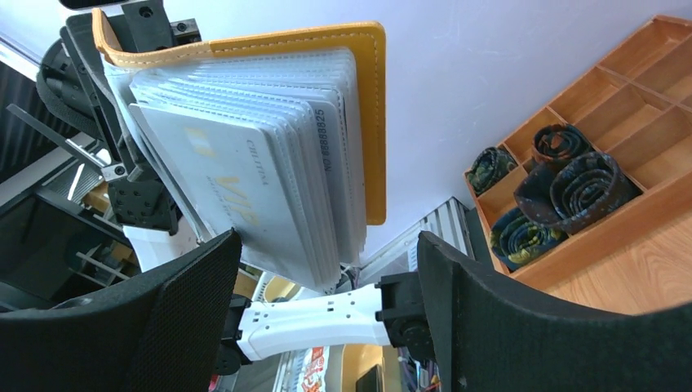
### How far forward, along the gripper's axis, is the yellow cover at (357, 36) from the tips of the jaws (centimeters)?
~3.2 cm

### Determine whether the gripper is lined up with the yellow cover to a tolerance of 5 cm. Reply YES or NO.
NO

